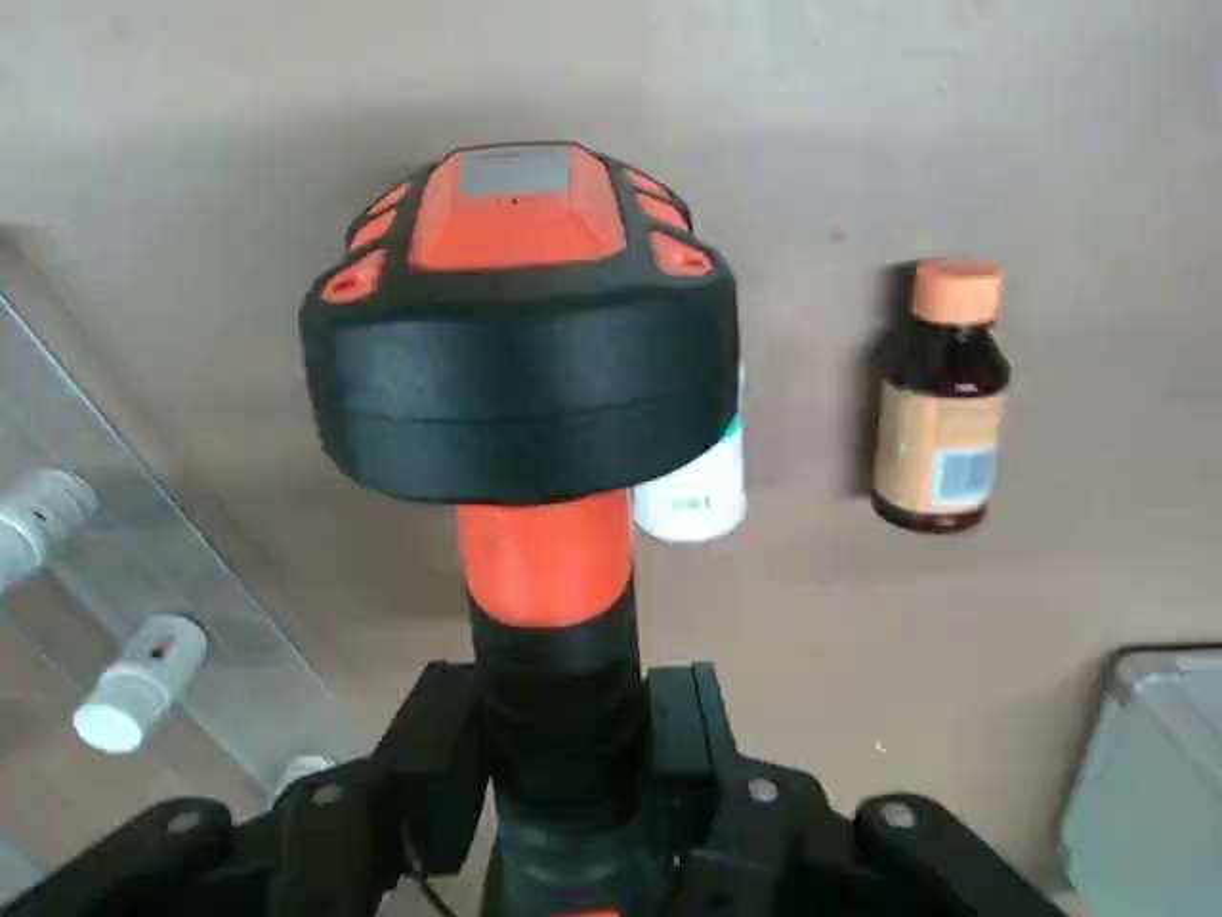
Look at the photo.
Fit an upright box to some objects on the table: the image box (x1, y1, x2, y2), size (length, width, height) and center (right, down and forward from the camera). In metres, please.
- brown medicine bottle: [873, 260, 1010, 533], [0.099, 0.040, 0.043], [0.123, -0.025, 0.280] m

